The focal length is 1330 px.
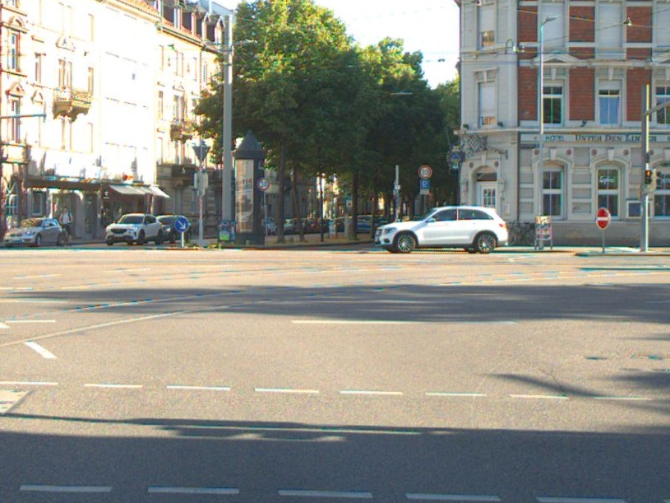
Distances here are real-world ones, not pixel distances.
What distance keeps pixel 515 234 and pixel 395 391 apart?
36.9 m

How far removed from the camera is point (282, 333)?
15.3 metres

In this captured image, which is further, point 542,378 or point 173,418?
point 542,378

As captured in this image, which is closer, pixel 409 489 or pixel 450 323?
pixel 409 489

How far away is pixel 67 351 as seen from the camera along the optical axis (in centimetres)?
1288

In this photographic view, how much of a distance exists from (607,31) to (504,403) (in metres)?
50.7

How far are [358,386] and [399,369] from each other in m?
1.24

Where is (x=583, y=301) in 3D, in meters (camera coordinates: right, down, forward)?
(3.82, 0.73, 20.84)

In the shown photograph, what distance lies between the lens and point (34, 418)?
29.0ft

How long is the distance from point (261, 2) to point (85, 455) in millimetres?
64145

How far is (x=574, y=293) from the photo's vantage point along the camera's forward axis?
74.5 ft

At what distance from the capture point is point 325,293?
21.7 meters

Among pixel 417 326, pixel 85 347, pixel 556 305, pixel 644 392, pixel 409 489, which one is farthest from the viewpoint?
pixel 556 305

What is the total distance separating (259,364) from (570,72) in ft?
159

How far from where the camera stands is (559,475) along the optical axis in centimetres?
780

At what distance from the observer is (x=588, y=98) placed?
193 feet

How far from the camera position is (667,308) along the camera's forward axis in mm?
19820

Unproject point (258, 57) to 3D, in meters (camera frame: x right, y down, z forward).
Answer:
(-3.89, -9.39, 66.93)

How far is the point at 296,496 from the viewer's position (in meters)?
7.00

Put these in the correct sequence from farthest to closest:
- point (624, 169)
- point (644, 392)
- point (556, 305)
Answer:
point (624, 169)
point (556, 305)
point (644, 392)

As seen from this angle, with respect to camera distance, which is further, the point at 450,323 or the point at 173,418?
the point at 450,323

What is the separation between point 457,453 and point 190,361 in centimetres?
458

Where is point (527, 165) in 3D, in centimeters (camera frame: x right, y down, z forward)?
(835, -358, 5853)
